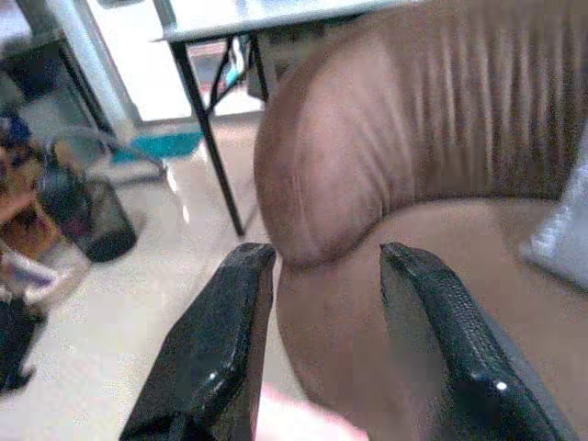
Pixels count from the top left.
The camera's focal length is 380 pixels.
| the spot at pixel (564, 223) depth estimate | 20.1 inches. |
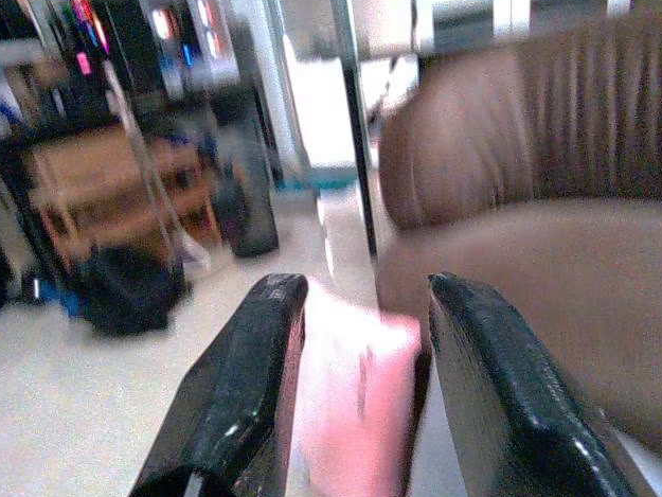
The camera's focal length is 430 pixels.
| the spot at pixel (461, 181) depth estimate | 32.9 inches. |
